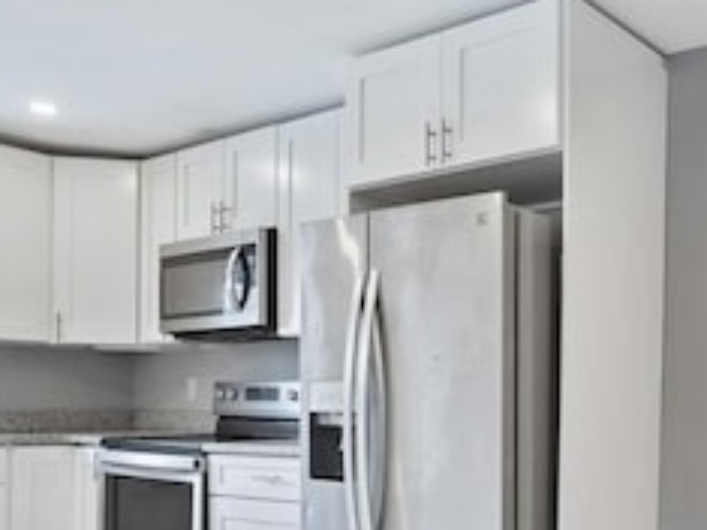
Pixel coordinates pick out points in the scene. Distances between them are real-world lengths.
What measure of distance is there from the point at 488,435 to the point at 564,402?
25cm

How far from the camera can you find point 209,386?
4.79 meters

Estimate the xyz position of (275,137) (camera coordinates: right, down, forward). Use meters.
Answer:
(-0.29, -0.52, 4.10)

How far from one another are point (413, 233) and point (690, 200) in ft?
3.19

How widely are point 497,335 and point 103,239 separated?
2745mm

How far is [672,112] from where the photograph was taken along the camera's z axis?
9.79 ft

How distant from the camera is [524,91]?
2.68 metres

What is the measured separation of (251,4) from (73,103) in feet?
4.53

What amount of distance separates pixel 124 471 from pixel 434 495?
1916 millimetres

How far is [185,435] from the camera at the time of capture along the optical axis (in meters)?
4.77

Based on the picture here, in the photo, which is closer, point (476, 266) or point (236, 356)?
point (476, 266)

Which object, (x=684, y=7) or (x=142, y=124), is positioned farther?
(x=142, y=124)

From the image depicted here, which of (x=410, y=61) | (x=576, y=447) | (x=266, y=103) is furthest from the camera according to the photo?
(x=266, y=103)

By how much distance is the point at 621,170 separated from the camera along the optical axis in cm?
276

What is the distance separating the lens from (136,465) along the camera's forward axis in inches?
156

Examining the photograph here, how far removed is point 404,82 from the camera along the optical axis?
10.0 ft

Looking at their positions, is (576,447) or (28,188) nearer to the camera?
(576,447)

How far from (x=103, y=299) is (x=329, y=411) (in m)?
2.09

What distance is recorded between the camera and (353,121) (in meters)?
3.21

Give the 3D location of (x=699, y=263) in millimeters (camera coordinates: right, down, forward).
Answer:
(1148, -19, 2820)

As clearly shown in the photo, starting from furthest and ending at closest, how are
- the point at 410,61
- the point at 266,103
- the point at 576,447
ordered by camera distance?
1. the point at 266,103
2. the point at 410,61
3. the point at 576,447

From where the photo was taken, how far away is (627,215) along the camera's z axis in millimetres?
2774

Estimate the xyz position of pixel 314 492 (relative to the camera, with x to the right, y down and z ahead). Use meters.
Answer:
(-0.12, 0.73, 2.88)
